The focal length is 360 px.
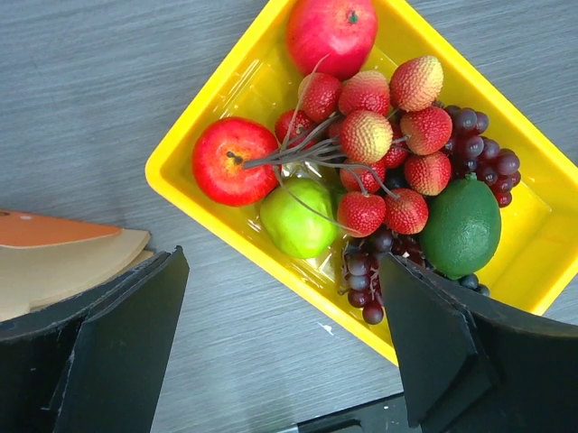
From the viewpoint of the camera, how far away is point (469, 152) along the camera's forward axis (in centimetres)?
30.5

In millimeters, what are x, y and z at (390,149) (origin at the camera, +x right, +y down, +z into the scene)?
(85, -58, 299)

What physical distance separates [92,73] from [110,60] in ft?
0.07

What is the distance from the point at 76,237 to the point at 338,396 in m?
0.31

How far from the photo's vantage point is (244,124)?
0.927 ft

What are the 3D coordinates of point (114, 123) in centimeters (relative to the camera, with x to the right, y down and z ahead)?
(-16.6, -9.0, 33.3)

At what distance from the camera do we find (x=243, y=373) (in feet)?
1.24

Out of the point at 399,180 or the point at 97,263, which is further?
the point at 399,180

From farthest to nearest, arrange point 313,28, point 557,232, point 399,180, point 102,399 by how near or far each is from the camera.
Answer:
point 557,232 → point 399,180 → point 313,28 → point 102,399

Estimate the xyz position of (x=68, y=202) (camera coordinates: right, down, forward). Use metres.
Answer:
(-0.213, -0.015, 0.338)

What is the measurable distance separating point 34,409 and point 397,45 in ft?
1.15

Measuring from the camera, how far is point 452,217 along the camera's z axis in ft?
0.94

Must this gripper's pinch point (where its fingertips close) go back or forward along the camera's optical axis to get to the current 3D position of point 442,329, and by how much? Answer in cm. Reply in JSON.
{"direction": "back", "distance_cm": 5.9}

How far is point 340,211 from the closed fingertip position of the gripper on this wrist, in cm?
14.5

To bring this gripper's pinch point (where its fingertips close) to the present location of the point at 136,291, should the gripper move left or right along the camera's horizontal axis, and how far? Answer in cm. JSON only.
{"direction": "left", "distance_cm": 4.0}

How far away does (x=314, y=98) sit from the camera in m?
0.28

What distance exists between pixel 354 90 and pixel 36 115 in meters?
0.29

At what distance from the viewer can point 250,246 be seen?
29.7cm

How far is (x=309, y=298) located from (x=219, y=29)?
26.2cm

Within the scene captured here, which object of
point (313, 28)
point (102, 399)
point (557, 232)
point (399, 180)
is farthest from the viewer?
point (557, 232)

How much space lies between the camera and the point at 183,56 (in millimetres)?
331

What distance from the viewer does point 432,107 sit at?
0.27m

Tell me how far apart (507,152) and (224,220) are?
263mm

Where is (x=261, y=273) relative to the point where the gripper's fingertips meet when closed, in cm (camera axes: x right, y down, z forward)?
(-2.6, 3.9, 21.7)

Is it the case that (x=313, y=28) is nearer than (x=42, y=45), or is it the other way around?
(x=313, y=28)

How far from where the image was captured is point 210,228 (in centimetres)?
29.2

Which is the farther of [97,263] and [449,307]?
[97,263]
